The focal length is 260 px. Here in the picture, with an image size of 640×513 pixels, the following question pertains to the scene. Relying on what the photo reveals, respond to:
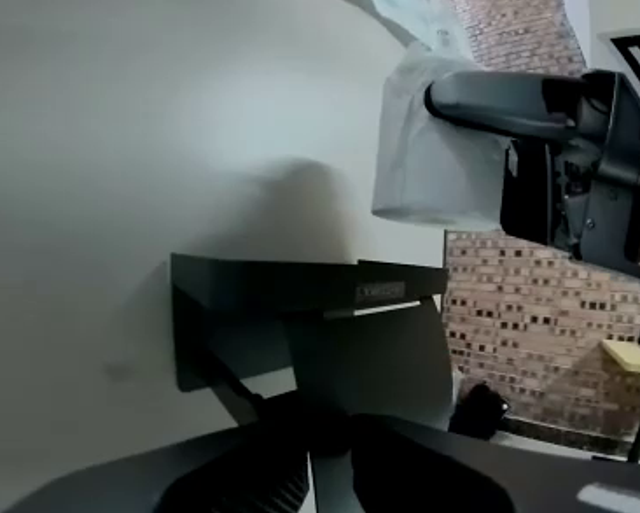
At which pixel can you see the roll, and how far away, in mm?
(422, 165), 155 mm

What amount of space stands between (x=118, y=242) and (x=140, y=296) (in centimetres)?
3.8

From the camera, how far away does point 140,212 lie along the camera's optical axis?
0.157 m

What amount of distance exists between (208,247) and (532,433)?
241.2 centimetres

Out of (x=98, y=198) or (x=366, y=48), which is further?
(x=366, y=48)

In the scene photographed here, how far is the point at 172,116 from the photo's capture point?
169 mm

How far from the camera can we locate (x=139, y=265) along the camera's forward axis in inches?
6.13

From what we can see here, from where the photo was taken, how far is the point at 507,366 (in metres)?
1.666

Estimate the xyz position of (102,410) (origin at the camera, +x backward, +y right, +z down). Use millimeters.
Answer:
(-131, -149, 98)

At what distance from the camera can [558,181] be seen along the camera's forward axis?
0.482ft

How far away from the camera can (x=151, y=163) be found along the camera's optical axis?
161 mm

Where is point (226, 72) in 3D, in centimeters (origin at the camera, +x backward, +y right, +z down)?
(-19.4, -7.7, -15.3)

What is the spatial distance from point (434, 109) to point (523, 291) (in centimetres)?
207.6

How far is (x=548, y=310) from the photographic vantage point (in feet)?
4.841

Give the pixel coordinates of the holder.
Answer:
[294,323]

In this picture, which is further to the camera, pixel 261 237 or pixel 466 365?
pixel 466 365

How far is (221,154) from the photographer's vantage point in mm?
193

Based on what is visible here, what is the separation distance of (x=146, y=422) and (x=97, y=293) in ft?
0.323

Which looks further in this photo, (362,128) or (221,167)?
(362,128)
